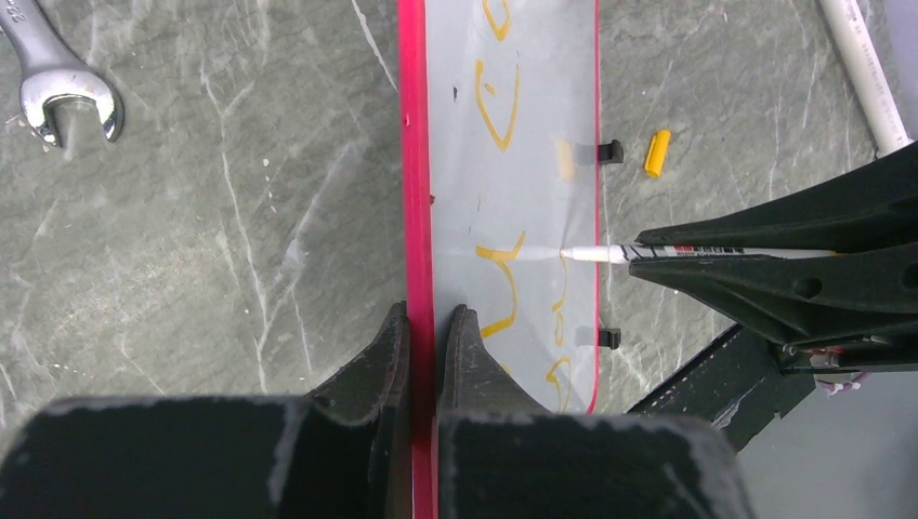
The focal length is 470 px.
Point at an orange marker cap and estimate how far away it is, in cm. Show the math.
Position in the image: (656, 152)
Edges: (650, 176), (663, 129)
Size in the image = sqrt((663 - 650)^2 + (176 - 129)^2) = 49 px
Physical size: about 4.4 cm
Depth = focal length * physical size / size in the image = 470 * 4.4 / 49 = 42.2 cm
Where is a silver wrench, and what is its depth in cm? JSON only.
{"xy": [60, 92], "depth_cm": 24.6}
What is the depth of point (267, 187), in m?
0.29
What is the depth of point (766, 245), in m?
0.20
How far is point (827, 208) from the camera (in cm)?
17.4
